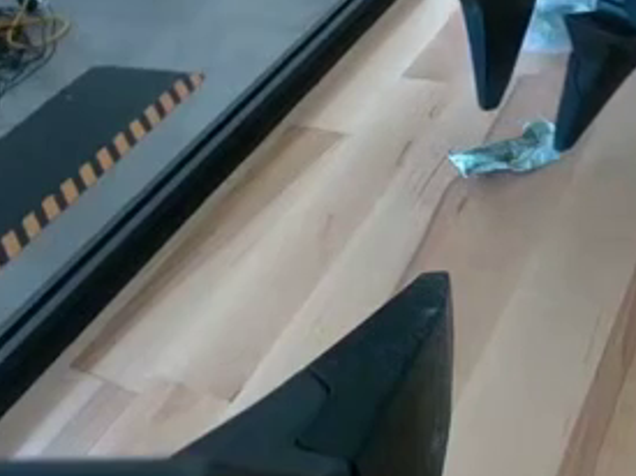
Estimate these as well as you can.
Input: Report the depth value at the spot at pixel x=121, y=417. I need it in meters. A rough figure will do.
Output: 0.33 m
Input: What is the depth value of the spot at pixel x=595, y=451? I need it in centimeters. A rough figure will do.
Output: 24 cm
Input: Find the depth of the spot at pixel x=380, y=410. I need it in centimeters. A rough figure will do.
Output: 7 cm
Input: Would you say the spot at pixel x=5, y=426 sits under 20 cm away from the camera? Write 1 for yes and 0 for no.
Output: 0
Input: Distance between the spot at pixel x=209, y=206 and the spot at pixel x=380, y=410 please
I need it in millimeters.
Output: 351 mm
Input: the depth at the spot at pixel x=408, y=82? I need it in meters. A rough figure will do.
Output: 0.43 m
